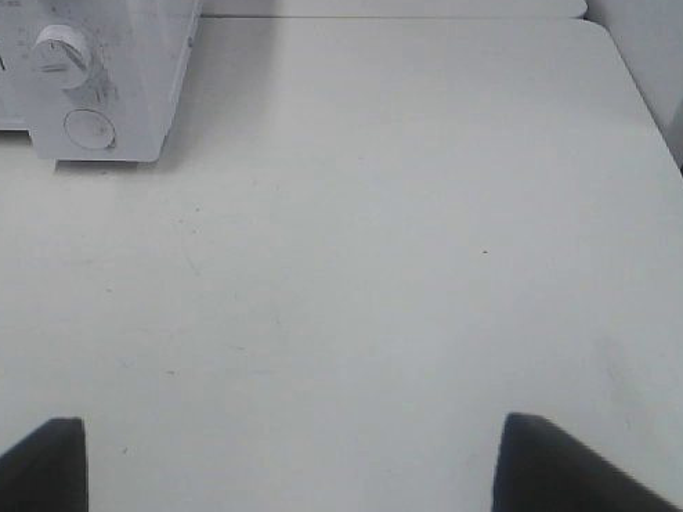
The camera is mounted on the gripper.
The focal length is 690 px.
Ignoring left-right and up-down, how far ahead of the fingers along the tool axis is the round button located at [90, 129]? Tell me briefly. That'd be 410 mm.
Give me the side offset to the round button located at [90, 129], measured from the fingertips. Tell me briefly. 136 mm left or so.
